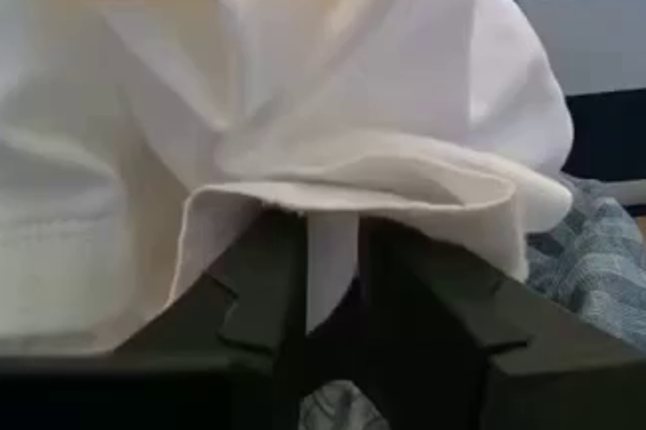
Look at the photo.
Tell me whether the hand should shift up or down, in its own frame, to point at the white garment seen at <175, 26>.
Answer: up
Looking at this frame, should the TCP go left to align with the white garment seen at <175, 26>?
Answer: yes
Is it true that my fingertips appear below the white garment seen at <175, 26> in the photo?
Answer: yes
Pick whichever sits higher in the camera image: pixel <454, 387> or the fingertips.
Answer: the fingertips
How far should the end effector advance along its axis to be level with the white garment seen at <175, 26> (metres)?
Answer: 0.007 m
